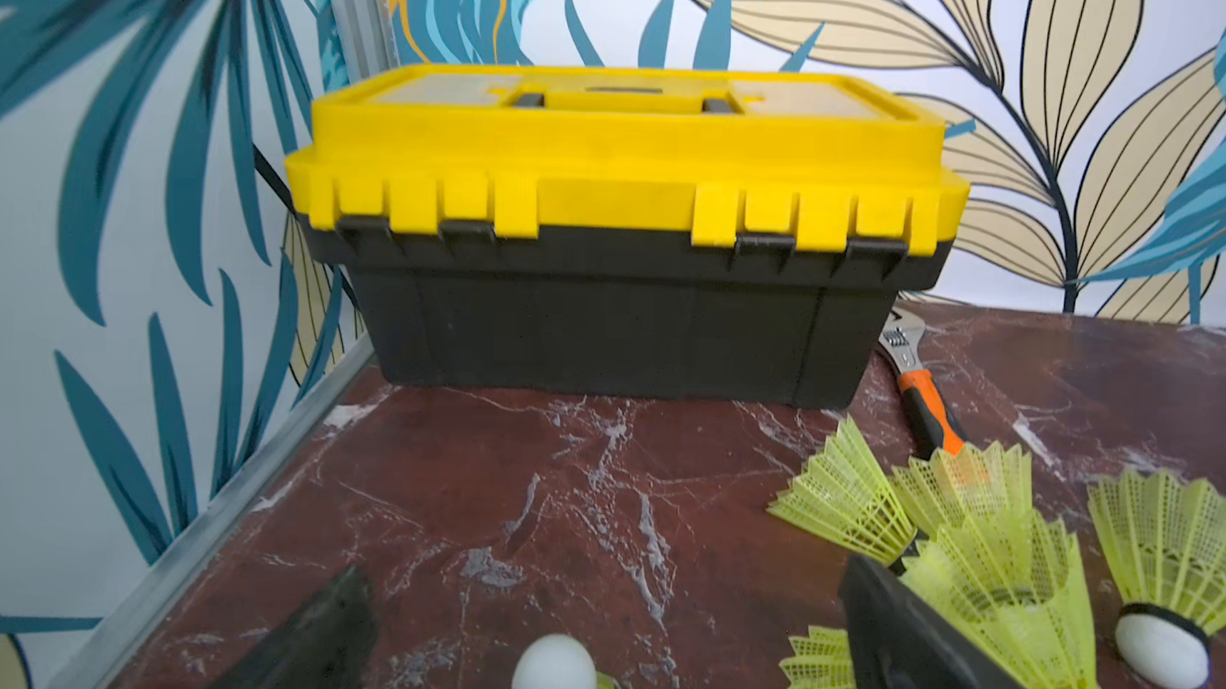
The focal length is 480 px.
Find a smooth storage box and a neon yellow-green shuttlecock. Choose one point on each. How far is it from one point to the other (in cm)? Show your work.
Smooth storage box: at (582, 230), depth ≈ 25.2 cm
Neon yellow-green shuttlecock: at (839, 500), depth ≈ 22.9 cm
Difference in the image plane ≈ 17.5 cm
Depth difference = 25.2 − 22.9 = 2.3 cm
Distance = √(difference in the image plane² + depth difference²) = √(17.5² + 2.3²) = 17.7 cm
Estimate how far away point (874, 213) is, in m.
0.234
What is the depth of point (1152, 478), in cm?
22.9
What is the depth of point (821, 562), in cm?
24.6
